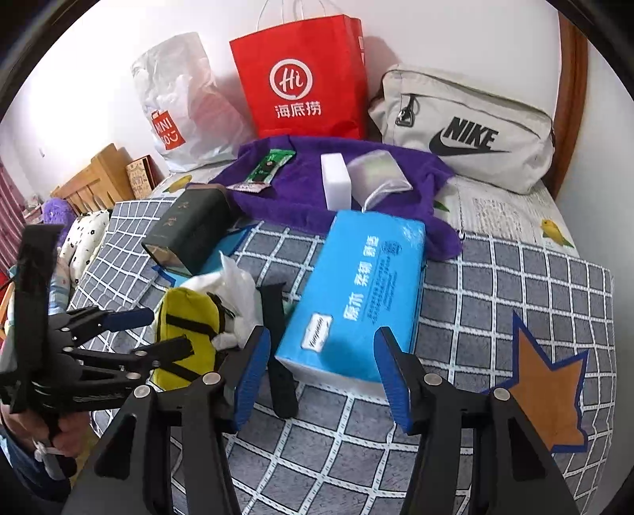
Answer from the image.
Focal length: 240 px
If the frame stays fixed, which way must the picture move to put the grey Nike bag at (463, 131) in the centre, right or left? -> left
For a narrow frame that holds only half the photo, left or right, which half should go in so the part of the white Miniso bag at (178, 111) is excluded? -> right
